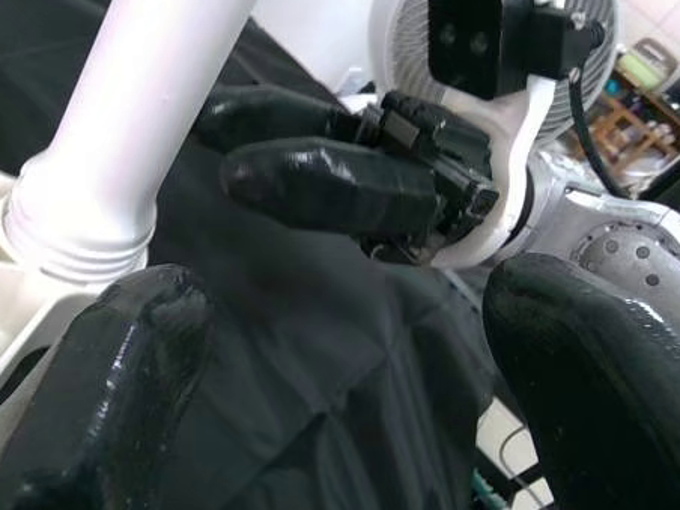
Query: Need to know the nearer one: the point at (631, 348) or the point at (495, 41).
Result: The point at (631, 348).
Query: I want to know how far the point at (495, 41) is from the point at (361, 130). Say it as you would aloud.
Result: Seven centimetres.
Query: what is distance of the point at (361, 130) to the camera
Say it as you would aloud.
Result: Twenty-five centimetres.
Query: What's the spatial distance between the point at (521, 157) and the point at (631, 348)? Say it as you would aloud.
Result: Eighteen centimetres.
